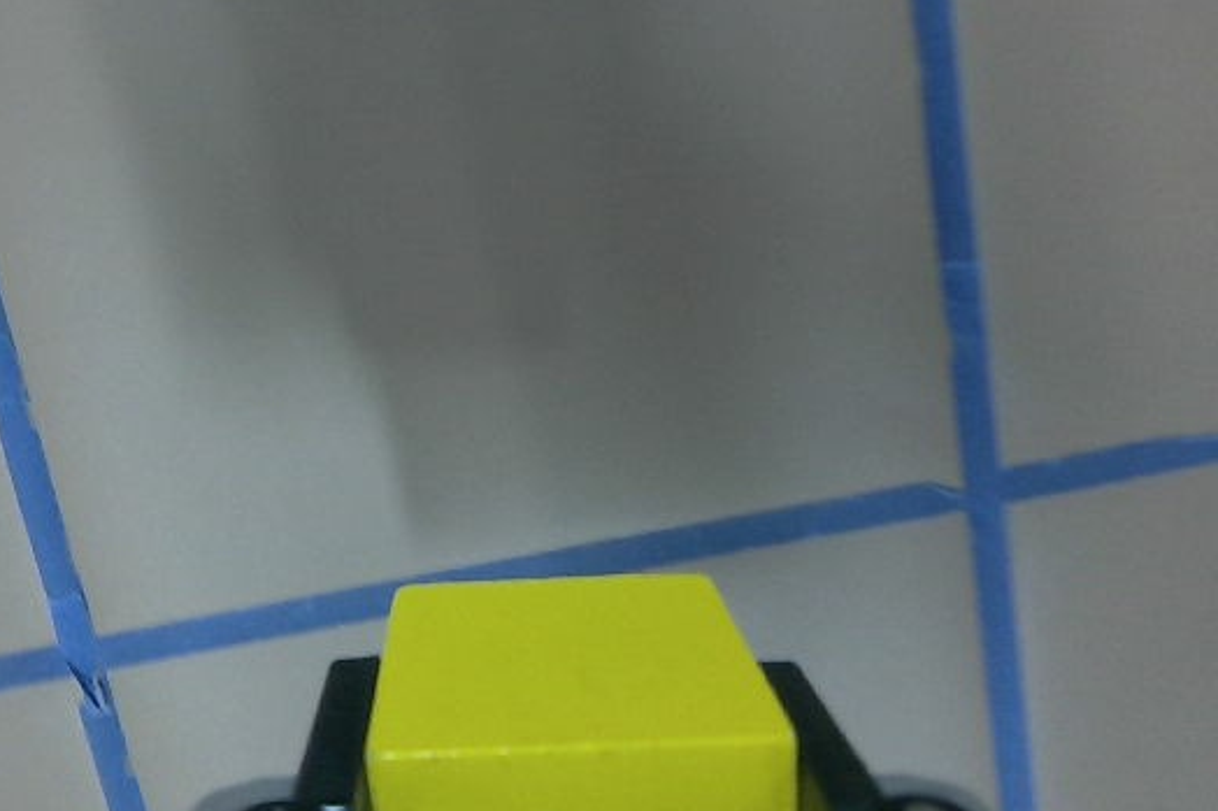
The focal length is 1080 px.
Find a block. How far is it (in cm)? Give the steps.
Location: (575, 733)
Edges: (370, 730), (791, 730)
Apparent size = 791 - 370 = 421 px
Real size ≈ 5.1 cm
Distance from the camera = focal length · real size / apparent size = 1080 · 5.1 / 421 = 13.1 cm
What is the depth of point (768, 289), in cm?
27.0
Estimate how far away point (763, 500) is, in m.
0.28
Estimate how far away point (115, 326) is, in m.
0.27
